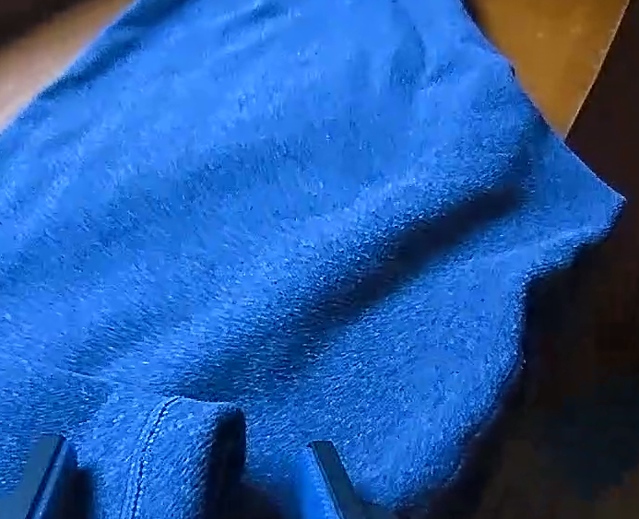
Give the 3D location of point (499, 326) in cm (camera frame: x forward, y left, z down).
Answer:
(13.6, -4.5, 1.6)

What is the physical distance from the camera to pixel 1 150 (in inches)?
8.71

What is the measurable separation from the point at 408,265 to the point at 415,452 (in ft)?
0.177

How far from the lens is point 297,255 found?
151 mm

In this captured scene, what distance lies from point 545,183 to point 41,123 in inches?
8.53

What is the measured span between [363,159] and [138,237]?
80mm

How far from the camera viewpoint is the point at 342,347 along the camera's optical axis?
14.0cm

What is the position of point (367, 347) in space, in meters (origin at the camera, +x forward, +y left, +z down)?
(0.139, -0.012, 0.021)

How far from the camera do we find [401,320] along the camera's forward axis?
0.144m

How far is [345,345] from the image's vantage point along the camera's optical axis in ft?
0.460

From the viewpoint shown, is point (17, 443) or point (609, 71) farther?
point (609, 71)

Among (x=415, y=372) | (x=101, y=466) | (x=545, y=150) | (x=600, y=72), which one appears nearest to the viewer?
(x=101, y=466)

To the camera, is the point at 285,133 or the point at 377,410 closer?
the point at 377,410

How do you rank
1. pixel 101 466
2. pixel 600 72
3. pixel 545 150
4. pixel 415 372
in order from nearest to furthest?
pixel 101 466 < pixel 415 372 < pixel 545 150 < pixel 600 72

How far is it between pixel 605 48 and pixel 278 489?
0.949ft

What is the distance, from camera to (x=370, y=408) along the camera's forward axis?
0.128 meters

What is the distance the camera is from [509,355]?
0.424ft

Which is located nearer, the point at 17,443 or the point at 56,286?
the point at 17,443

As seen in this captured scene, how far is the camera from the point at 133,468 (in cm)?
9.2

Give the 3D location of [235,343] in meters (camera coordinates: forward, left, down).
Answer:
(0.136, 0.020, 0.020)

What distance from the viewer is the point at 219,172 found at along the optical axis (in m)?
0.194

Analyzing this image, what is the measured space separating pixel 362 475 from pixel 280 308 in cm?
4.6

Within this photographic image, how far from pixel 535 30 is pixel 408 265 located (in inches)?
8.47
